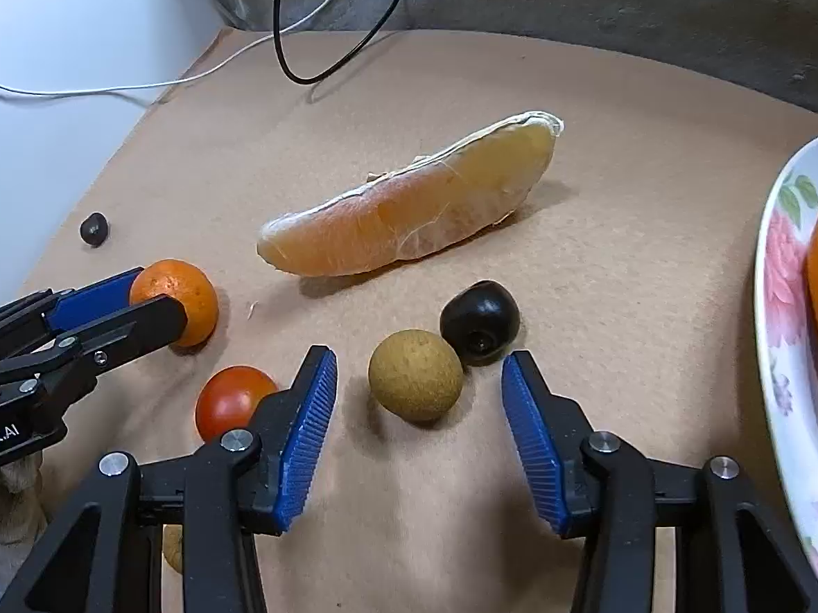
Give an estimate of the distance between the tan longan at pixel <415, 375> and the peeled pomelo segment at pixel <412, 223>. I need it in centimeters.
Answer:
5.8 centimeters.
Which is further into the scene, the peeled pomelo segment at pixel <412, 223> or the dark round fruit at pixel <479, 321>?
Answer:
The peeled pomelo segment.
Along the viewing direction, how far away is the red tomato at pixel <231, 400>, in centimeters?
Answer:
12.0 centimeters.
